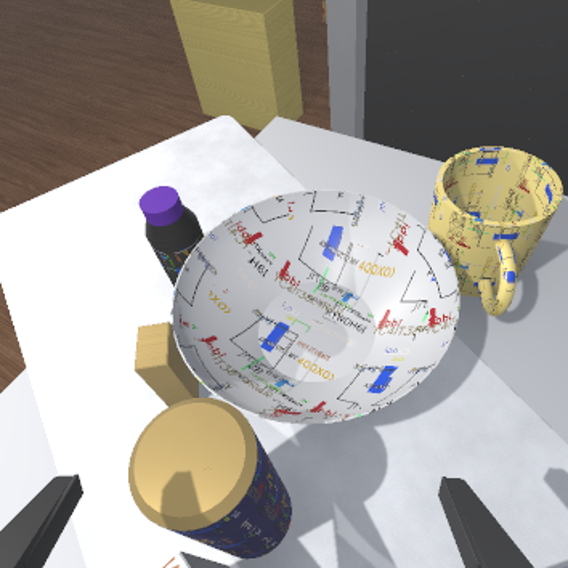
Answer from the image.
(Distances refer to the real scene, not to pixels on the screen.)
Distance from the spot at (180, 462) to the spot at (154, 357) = 117 millimetres
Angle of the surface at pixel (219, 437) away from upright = 90 deg
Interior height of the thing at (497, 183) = 75 millimetres
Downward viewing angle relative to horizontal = 52 deg
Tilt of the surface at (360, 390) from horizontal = 43 deg
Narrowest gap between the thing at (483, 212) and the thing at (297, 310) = 12 millimetres
